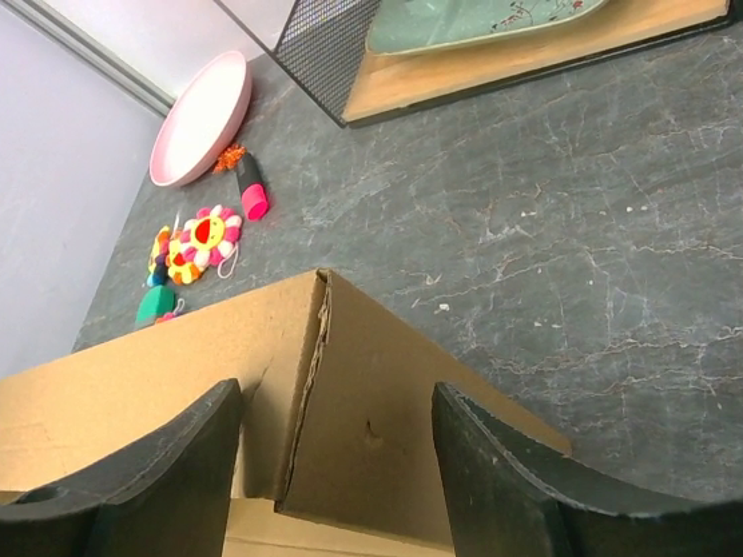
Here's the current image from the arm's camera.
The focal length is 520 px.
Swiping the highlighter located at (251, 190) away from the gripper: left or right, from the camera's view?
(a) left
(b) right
a
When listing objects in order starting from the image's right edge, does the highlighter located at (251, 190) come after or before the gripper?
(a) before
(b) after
b
